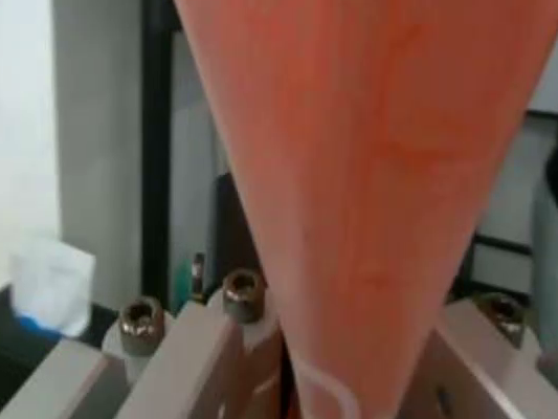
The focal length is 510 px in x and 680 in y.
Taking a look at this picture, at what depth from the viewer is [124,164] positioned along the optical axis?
88.2 centimetres

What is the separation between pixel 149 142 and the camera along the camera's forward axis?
812 millimetres

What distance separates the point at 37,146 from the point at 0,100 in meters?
0.081

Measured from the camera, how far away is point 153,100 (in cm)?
79.1

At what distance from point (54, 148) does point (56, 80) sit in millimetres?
77

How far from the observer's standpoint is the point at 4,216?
2.584 feet

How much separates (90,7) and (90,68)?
7.0 cm

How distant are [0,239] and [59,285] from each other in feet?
0.729

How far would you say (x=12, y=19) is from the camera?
0.696 meters

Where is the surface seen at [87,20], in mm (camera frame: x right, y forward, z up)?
(-292, 740, 215)

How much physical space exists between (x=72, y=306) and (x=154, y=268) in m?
0.223

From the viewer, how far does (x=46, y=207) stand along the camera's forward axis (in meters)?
0.759

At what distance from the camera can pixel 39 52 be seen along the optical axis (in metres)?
0.696

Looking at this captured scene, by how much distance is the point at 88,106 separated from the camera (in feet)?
2.533

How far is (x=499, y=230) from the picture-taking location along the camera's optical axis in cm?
253.3

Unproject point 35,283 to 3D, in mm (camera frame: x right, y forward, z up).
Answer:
(-331, 668, -75)

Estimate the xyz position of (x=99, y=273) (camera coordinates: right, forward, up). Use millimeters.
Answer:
(-313, 870, -84)
